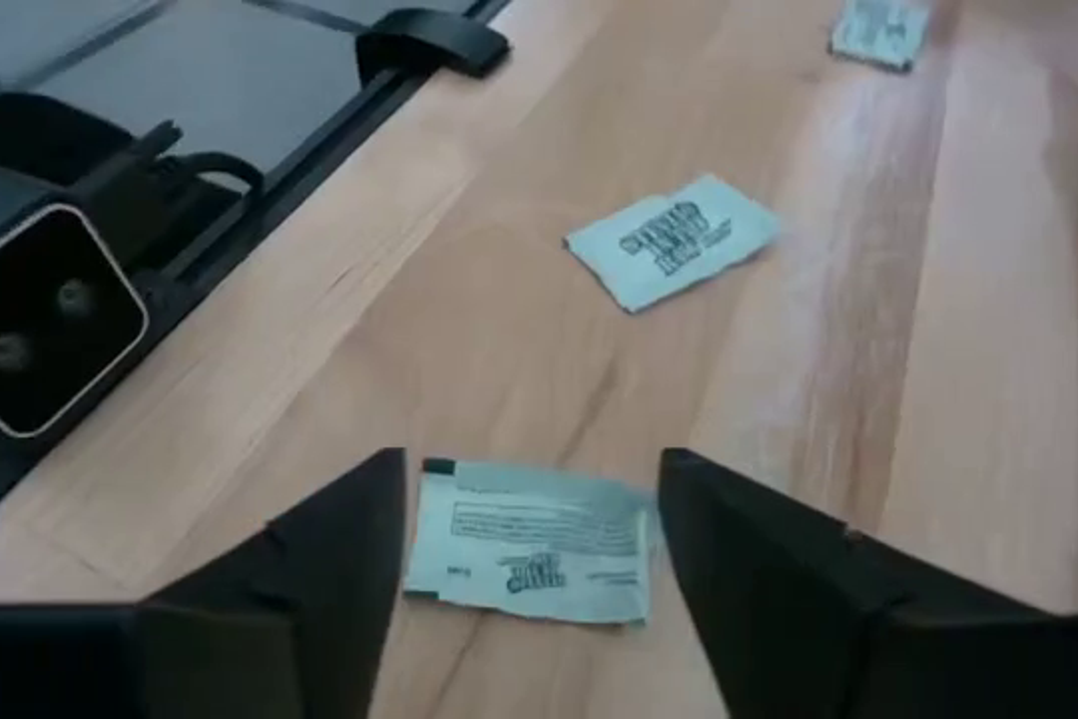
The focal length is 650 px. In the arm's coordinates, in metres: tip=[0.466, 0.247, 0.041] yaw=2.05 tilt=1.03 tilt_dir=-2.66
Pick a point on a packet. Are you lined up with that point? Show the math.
Packet: pixel (530, 540)
Going straight down, the gripper lands at: (518, 559)
Gap right in the image ≈ 0.002 m
Gap up in the image ≈ 0.004 m
Image right, in the arm's axes = (cos(yaw), sin(yaw)) = (cos(2.05), sin(2.05)) = (-0.461, 0.887)
Image up, in the arm's axes = (-sin(yaw), cos(yaw)) = (-0.887, -0.461)
Move = gap right * image right + gap up * image up = 0.002 * (-0.461, 0.887) + 0.004 * (-0.887, -0.461) = (-0.004, 0.000) m
Target = tip + move = (0.466, 0.247) + (-0.004, 0.000) = (0.462, 0.247) m
Distance to move = sqrt((-0.004)^2 + 0.000^2) = 0.004 m
Lined up (within 0.02 m)? 0.004 < 0.02, so yes
